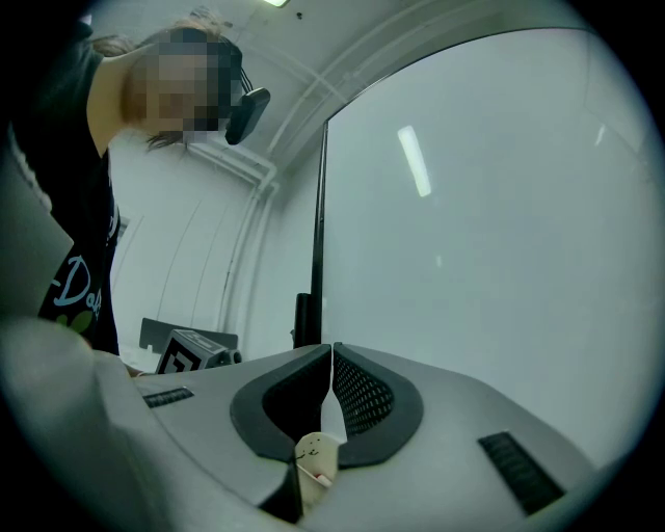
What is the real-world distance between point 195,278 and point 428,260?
157.5 cm

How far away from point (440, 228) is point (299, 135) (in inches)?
80.92

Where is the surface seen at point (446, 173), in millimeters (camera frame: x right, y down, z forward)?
(230, -184, 247)

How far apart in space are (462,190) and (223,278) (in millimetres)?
1611

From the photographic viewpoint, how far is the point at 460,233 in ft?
0.709

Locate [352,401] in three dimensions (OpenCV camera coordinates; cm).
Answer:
(1.2, 8.2, 7.5)

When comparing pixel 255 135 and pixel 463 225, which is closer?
pixel 463 225

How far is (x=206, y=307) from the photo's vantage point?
107.8cm

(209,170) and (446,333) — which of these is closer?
(446,333)

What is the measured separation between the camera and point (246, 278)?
1.367 metres

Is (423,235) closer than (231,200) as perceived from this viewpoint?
Yes

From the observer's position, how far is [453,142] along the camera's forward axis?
0.235 m

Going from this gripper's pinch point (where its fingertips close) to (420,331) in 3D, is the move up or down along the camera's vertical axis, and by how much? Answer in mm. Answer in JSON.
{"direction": "down", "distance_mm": 63}

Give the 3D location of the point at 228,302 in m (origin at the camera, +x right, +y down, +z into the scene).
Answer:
(-0.922, 0.342, 1.213)

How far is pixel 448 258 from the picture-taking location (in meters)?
0.226

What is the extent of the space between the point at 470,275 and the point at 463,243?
5.4cm

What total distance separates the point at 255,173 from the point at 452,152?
192.4 cm

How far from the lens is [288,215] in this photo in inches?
69.44

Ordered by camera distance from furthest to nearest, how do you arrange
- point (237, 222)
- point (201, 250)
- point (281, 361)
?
point (237, 222) → point (201, 250) → point (281, 361)

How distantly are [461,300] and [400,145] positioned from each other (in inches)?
16.39

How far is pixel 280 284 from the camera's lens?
139.2cm

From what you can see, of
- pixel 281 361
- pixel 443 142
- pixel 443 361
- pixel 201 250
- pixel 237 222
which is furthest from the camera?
pixel 237 222

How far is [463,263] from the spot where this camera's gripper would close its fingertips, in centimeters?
24.3

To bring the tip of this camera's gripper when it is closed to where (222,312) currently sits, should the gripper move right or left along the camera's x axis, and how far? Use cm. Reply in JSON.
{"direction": "left", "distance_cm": 91.7}

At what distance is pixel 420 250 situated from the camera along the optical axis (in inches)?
10.62

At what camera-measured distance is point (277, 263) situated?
156.5 cm

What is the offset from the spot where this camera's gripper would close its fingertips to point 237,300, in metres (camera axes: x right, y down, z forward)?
(-0.859, 0.281, 1.174)
